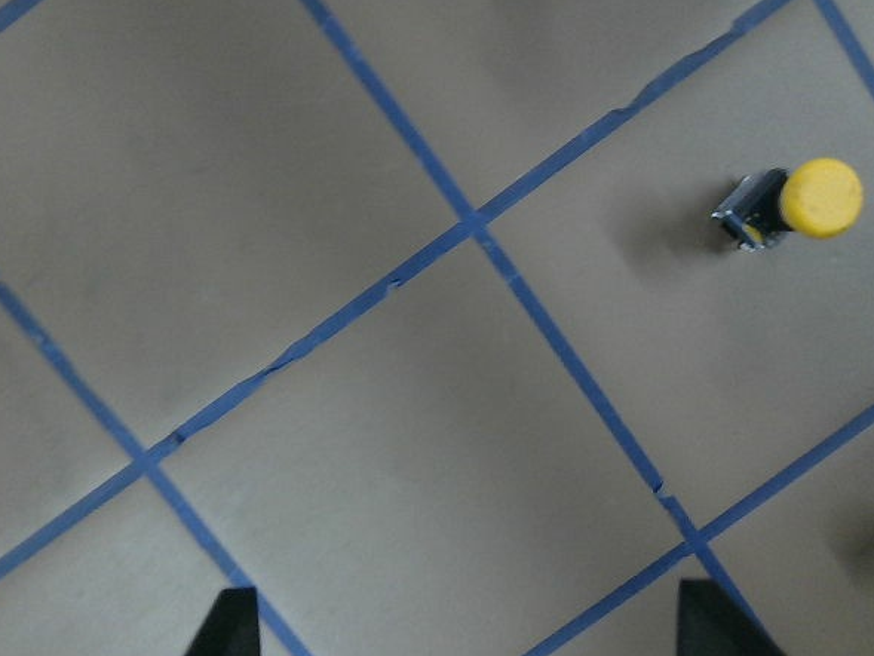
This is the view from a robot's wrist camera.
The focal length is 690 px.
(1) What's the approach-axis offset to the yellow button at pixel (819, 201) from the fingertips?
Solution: 19.0 centimeters
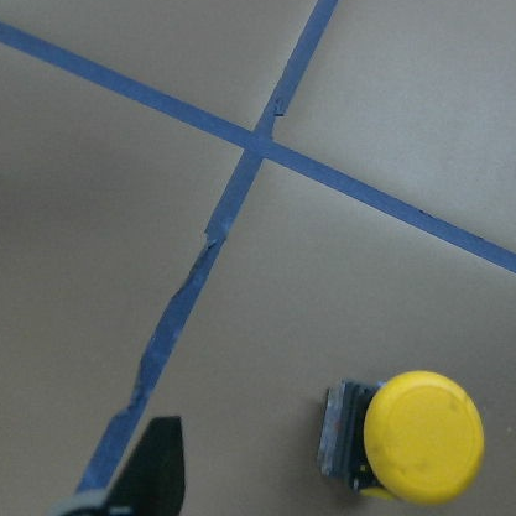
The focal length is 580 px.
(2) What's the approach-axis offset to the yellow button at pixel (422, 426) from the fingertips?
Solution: 1.5 centimeters
